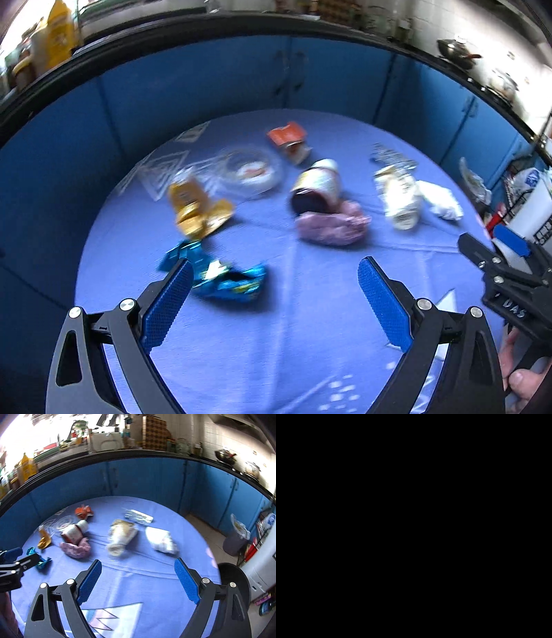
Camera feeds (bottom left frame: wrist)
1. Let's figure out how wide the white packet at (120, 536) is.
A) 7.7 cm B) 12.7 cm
A
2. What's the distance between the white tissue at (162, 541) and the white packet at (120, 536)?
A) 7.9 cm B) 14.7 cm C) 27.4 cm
A
